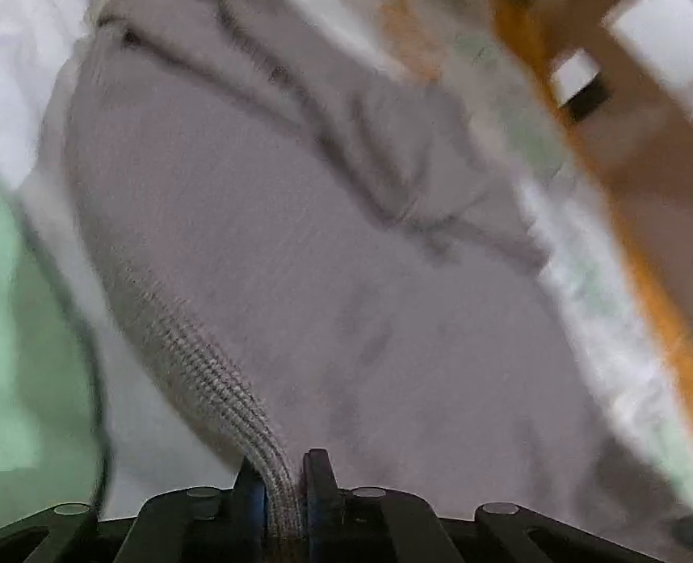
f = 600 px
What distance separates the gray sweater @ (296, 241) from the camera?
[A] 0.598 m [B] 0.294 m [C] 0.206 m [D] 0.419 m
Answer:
[B] 0.294 m
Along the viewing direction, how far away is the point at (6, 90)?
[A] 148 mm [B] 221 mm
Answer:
[B] 221 mm
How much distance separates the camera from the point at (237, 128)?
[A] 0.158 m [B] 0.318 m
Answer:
[B] 0.318 m
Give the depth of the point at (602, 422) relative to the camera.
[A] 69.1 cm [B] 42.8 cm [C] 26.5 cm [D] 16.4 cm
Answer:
[B] 42.8 cm
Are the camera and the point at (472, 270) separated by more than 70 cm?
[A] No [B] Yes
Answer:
[A] No
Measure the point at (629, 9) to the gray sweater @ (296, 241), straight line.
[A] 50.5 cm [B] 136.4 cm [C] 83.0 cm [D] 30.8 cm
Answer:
[B] 136.4 cm
